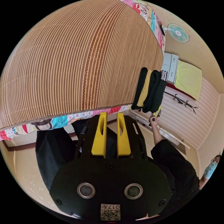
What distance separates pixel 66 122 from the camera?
171 millimetres

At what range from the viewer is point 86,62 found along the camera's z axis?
132mm

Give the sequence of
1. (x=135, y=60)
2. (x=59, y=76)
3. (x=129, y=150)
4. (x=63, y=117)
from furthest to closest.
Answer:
(x=135, y=60) → (x=63, y=117) → (x=59, y=76) → (x=129, y=150)

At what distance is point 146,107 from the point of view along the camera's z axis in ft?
1.327

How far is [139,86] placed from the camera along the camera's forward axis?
358 mm

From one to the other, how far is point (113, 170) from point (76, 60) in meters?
0.211

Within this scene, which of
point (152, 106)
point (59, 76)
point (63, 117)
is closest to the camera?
point (59, 76)

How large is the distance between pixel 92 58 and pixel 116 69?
0.104 metres

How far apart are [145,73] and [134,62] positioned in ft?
0.341

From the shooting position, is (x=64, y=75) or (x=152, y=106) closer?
(x=64, y=75)

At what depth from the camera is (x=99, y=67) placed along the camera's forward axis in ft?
0.538

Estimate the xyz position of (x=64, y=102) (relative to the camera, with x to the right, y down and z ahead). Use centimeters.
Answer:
(-12.9, -3.2, 14.2)

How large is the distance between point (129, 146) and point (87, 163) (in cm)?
4.7

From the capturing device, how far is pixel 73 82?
0.137m

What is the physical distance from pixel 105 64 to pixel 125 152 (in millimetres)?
230

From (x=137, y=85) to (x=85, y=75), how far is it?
1.040ft

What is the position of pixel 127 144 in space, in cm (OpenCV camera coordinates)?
(1.6, 3.4, 7.0)

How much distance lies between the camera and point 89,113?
0.708ft

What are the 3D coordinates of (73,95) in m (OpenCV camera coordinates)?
(-0.108, -0.052, 0.154)

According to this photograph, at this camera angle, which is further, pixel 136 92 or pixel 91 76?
pixel 136 92

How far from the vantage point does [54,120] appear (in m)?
0.138

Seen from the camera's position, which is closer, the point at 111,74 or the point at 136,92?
the point at 111,74

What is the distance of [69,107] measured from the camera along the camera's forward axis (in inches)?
6.33
